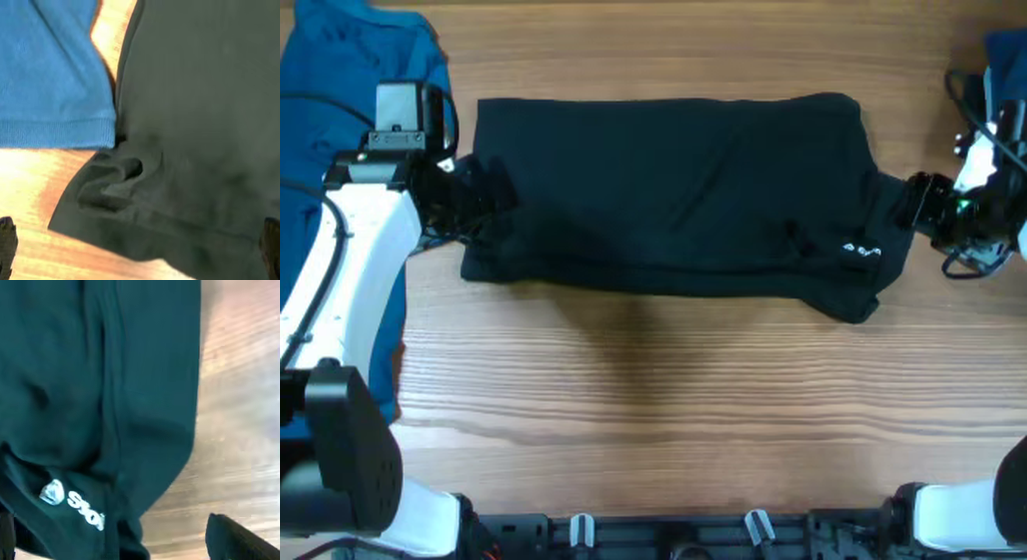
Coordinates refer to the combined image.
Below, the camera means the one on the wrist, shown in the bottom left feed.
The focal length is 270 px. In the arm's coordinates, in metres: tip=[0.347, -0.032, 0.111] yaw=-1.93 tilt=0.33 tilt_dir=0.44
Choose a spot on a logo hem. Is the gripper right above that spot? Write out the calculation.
Logo hem: at (72, 498)
Where the gripper would land: (153, 444)
Offset right in the image ~ -0.059 m
Offset up in the image ~ -0.042 m
Image right, in the arm's axes = (cos(yaw), sin(yaw)) = (cos(-1.93), sin(-1.93)) = (-0.352, -0.936)
Image up, in the arm's axes = (-sin(yaw), cos(yaw)) = (0.936, -0.352)
Move = offset right * image right + offset up * image up = -0.059 * (-0.352, -0.936) + (-0.042) * (0.936, -0.352) = (-0.019, 0.070) m
Goal = tip + move = (0.347, -0.032) + (-0.019, 0.070) = (0.328, 0.038) m
Distance to move = sqrt((-0.019)**2 + 0.070**2) = 0.073 m
Lined up (within 0.02 m)? 0.073 >= 0.02, so no
